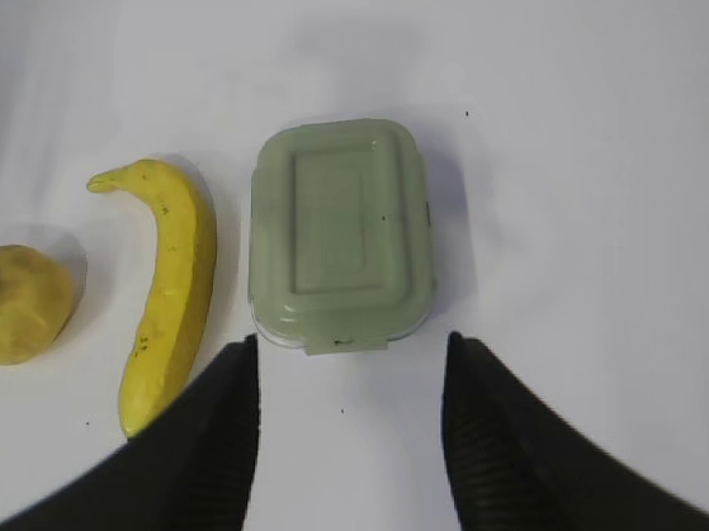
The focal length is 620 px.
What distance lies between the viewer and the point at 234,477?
0.101m

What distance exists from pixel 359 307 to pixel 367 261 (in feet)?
0.090

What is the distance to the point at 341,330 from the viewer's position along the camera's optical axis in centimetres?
33.7

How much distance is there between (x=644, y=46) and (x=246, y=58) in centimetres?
30.4

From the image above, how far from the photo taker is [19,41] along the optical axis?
52.6cm

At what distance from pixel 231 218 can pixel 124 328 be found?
102mm

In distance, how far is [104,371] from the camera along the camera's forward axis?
40.0 centimetres

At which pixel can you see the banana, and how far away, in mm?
[171,287], 380 mm

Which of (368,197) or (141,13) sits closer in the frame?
(368,197)

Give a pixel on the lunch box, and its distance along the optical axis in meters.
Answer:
(341, 228), 0.358 meters

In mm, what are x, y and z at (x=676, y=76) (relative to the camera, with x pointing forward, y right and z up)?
(449, 232, 136)

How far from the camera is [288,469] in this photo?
0.365 m

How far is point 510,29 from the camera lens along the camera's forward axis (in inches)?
18.99

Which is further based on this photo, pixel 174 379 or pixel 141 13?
pixel 141 13

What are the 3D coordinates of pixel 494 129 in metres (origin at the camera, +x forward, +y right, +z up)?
(0.446, 0.100, 0.098)

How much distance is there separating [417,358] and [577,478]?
311mm

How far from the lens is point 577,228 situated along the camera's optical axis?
0.408 meters

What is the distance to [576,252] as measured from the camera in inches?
15.78

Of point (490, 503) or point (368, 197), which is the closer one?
point (490, 503)
